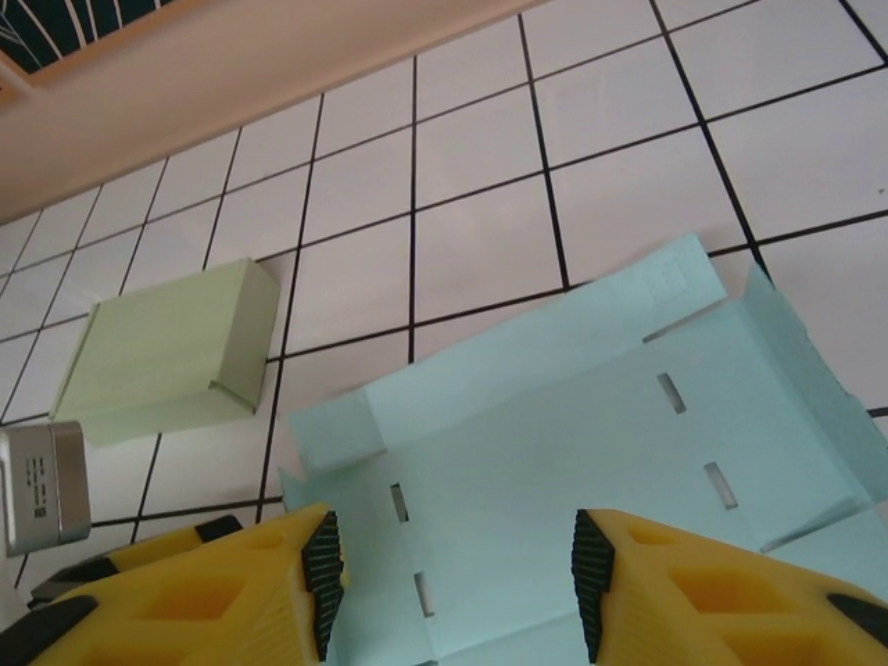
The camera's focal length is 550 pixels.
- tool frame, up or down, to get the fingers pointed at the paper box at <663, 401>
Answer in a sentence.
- In the gripper's own frame, pointing straight at the paper box at <663, 401> requires the gripper to move down.
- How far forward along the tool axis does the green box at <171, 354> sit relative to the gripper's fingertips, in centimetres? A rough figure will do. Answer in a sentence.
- Projected onto the approach axis, the distance from the fingertips to the green box at <171, 354> comes to 25 cm.
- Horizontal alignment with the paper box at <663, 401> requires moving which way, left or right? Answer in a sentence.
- Relative to my fingers, the paper box at <663, 401> is on my right.
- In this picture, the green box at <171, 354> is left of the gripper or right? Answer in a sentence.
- The green box at <171, 354> lies to the gripper's left.
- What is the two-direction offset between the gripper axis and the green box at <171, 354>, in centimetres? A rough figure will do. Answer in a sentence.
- In gripper coordinates, pointing the fingers straight at the green box at <171, 354> calls for a shift of 19 cm left and 10 cm down.
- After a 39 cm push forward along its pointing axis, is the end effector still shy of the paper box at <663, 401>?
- no
